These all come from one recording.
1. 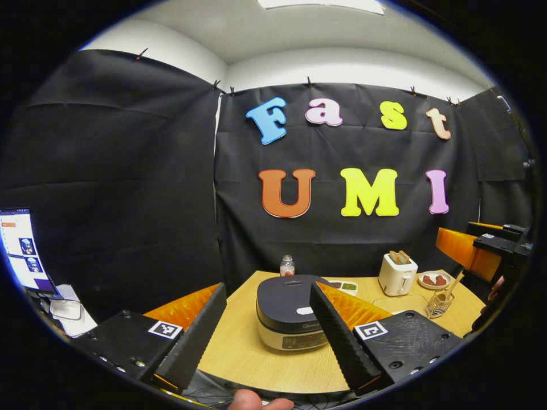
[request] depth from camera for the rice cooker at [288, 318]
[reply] Approximately 10.7 inches
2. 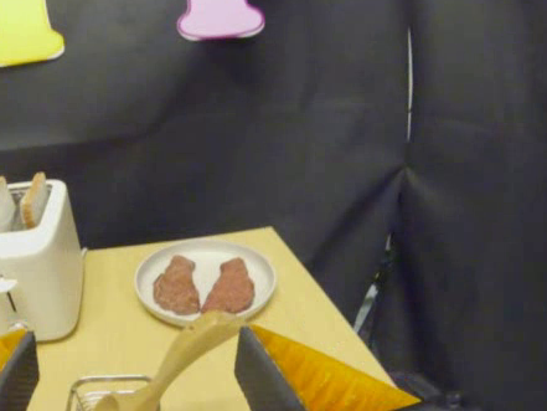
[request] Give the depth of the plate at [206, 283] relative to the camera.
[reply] Approximately 22.3 inches
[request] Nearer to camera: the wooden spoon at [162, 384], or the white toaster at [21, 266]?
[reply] The wooden spoon
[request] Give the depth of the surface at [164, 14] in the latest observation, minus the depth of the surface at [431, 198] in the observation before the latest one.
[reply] -4.4 inches
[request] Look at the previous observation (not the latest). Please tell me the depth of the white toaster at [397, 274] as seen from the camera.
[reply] Approximately 20.7 inches
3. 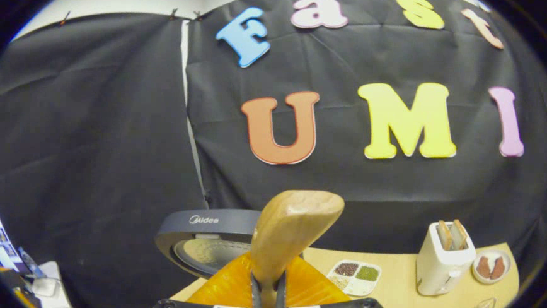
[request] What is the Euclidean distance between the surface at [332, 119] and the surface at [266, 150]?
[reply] Approximately 12.0 inches
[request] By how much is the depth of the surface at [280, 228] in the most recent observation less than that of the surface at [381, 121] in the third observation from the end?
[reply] 29.6 inches
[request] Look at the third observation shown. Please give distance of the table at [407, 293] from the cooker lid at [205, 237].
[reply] Approximately 23.0 inches
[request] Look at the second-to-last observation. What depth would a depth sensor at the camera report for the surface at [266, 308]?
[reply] Approximately 21.1 inches
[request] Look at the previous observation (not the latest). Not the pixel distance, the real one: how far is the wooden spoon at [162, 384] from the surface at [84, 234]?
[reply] Approximately 22.1 inches
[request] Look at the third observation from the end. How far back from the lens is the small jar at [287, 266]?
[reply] Approximately 26.8 inches
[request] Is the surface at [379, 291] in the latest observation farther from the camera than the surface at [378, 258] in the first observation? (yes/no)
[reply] No
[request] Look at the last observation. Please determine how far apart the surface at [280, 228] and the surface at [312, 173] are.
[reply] Approximately 28.4 inches
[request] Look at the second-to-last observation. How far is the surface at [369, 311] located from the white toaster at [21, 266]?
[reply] Approximately 38.7 inches
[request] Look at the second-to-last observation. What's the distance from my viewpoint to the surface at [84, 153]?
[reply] Approximately 26.6 inches
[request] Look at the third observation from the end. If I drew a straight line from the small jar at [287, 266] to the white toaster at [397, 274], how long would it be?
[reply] Approximately 17.6 inches
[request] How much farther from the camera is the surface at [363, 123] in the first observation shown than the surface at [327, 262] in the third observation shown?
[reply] 10.9 inches
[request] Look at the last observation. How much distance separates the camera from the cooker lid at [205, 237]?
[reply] Approximately 7.8 inches
